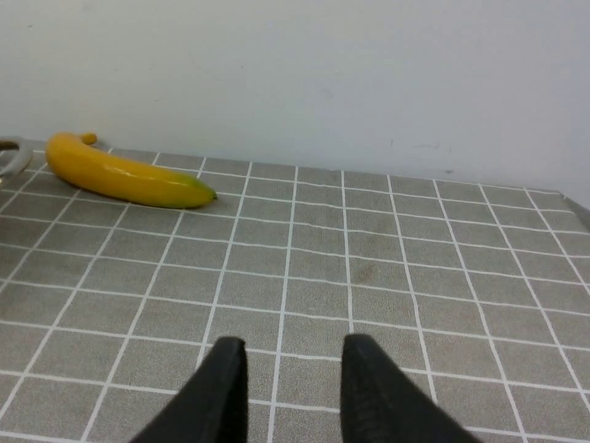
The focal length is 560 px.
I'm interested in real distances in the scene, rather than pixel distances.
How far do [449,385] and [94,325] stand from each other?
0.750 ft

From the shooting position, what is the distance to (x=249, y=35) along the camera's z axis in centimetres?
53.1

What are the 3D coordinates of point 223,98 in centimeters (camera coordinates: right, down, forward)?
(-7.3, -12.5, 56.8)

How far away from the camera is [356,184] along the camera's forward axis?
1.881 ft

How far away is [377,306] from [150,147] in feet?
1.07

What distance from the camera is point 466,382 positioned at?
34.7 centimetres

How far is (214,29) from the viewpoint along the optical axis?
529 mm

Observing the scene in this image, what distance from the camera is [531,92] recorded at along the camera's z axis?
552 millimetres

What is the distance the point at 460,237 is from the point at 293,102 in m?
0.21

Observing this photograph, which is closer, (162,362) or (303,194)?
(162,362)

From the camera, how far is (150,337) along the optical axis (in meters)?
0.35

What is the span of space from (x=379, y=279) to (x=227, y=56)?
266mm

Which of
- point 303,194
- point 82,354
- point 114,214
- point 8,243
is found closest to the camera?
point 82,354

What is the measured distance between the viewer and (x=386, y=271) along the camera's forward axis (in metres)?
0.44

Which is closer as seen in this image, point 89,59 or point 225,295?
point 225,295

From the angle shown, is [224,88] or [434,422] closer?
[434,422]

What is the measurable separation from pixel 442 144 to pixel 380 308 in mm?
250

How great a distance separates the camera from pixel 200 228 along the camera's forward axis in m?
0.47

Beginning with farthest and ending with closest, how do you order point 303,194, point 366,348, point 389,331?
point 303,194, point 389,331, point 366,348

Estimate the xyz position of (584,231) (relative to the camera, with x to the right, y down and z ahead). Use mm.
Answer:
(267, 10, 527)

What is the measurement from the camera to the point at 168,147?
602 millimetres

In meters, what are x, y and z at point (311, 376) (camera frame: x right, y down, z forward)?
(0.010, 0.094, 0.339)

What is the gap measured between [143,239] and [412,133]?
0.30m
